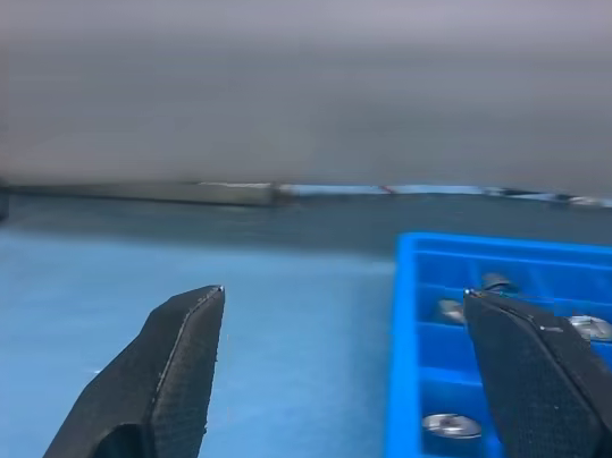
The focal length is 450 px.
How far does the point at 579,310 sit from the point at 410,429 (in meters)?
0.209

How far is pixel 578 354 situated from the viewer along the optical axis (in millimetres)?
73

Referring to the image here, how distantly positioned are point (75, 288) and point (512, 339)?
421 mm

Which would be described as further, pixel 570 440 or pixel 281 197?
pixel 281 197

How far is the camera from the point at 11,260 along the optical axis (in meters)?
0.472

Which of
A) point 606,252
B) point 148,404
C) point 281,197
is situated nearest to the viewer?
point 148,404

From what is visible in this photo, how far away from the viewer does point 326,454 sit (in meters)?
0.244

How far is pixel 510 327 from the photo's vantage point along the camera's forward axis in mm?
86

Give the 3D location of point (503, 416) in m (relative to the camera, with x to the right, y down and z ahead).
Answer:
(0.038, 0.037, 0.085)

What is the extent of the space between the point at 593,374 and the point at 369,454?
0.205 metres

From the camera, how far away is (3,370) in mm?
304

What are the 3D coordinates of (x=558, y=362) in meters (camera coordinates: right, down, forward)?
(0.041, 0.022, 0.072)

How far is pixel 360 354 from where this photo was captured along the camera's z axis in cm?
32.8

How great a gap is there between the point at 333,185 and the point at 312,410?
1.490 ft

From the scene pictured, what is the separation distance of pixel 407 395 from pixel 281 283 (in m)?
0.228

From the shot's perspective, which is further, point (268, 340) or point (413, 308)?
point (268, 340)

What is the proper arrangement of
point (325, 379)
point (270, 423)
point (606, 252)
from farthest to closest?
1. point (606, 252)
2. point (325, 379)
3. point (270, 423)

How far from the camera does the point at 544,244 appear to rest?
388 mm

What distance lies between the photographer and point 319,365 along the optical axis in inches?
12.40

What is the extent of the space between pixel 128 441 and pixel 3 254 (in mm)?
526

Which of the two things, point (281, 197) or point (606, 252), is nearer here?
point (606, 252)

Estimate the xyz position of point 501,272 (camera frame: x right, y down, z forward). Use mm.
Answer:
(167, 38, 383)

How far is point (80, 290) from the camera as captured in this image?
0.414 metres
